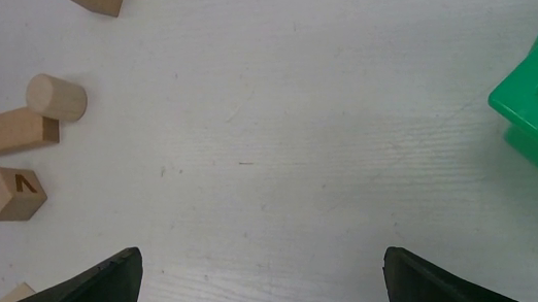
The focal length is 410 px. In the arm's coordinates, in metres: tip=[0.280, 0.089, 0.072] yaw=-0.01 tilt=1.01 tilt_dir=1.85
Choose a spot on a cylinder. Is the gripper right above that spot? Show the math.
Cylinder: pixel (58, 99)
Spot straight below the gripper: (329, 240)
Offset right in the image: about -0.192 m
Offset up in the image: about 0.100 m
Image right, in the arm's axes = (cos(yaw), sin(yaw)) = (cos(-0.01), sin(-0.01)) = (1.000, -0.010)
Image up, in the arm's axes = (-sin(yaw), cos(yaw)) = (0.010, 1.000)
Move = offset right * image right + offset up * image up = -0.192 * (1.000, -0.010) + 0.100 * (0.010, 1.000) = (-0.191, 0.102) m
New position = tip + move = (0.280, 0.089) + (-0.191, 0.102) = (0.089, 0.191) m
Length of the move = sqrt((-0.191)^2 + 0.102^2) = 0.217 m
Lined up (within 0.02 m)? 0.217 >= 0.02, so no
